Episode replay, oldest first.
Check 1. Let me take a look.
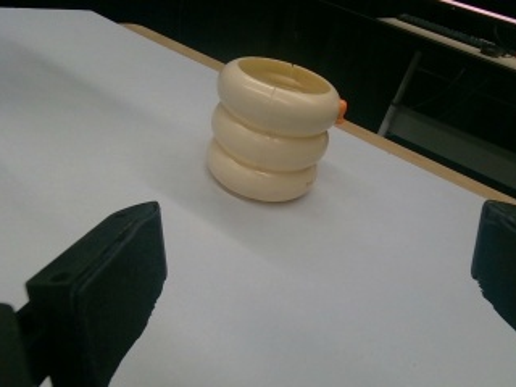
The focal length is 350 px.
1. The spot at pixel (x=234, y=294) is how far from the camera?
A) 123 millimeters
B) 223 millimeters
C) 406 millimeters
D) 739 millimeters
B
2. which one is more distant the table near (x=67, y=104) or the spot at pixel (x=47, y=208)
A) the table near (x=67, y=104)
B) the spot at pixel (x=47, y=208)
A
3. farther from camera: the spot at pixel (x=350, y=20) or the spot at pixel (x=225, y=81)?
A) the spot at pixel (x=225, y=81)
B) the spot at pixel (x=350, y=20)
B
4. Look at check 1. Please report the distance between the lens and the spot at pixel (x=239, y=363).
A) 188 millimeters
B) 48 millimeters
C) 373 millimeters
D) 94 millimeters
A
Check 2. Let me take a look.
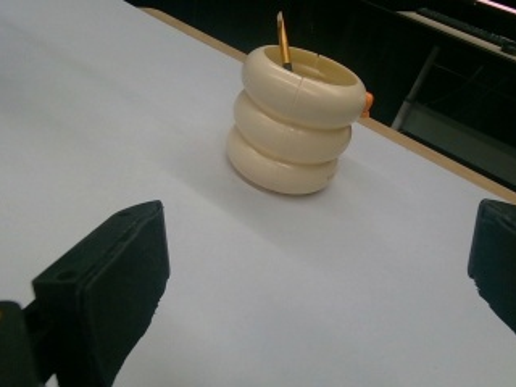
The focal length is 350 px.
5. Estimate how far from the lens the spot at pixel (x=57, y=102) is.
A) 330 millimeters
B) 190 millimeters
A
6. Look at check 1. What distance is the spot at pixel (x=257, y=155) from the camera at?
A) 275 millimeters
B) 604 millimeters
A
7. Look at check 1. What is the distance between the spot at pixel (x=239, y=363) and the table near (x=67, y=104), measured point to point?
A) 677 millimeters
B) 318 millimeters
B
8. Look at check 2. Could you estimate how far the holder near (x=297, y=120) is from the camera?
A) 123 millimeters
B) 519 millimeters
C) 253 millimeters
C
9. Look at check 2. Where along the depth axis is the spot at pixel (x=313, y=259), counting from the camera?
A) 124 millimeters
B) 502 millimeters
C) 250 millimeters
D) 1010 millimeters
C
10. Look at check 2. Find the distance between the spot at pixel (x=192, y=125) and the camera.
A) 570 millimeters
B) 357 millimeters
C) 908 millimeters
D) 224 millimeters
B
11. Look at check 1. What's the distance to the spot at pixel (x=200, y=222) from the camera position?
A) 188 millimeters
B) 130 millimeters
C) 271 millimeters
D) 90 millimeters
C
